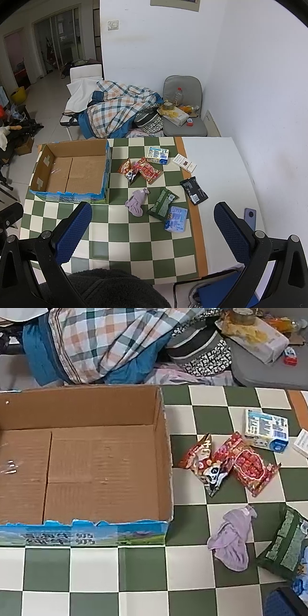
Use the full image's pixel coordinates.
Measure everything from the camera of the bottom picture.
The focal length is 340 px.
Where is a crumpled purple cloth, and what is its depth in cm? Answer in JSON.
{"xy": [232, 538], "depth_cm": 51.2}
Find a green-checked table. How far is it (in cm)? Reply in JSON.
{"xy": [99, 611], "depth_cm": 50.1}
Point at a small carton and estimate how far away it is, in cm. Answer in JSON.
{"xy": [266, 428], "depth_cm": 60.2}
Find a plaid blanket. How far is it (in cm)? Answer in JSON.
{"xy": [122, 329], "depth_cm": 104.8}
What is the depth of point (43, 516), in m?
0.561
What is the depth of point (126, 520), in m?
0.556
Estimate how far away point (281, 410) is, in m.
0.672
